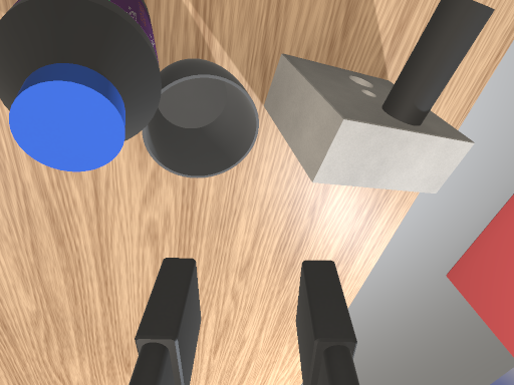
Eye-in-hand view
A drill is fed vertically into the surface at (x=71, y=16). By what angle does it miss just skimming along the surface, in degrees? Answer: 34
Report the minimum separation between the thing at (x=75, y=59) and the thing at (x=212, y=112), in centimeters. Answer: 0.5
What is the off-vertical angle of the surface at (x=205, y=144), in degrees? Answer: 14
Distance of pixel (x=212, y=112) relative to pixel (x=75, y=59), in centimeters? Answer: 13.0
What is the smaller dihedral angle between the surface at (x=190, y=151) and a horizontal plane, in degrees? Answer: 80
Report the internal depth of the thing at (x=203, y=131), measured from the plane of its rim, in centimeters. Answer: 4.3
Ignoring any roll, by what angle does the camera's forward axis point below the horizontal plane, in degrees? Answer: 46
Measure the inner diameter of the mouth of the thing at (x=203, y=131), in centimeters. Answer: 6.1
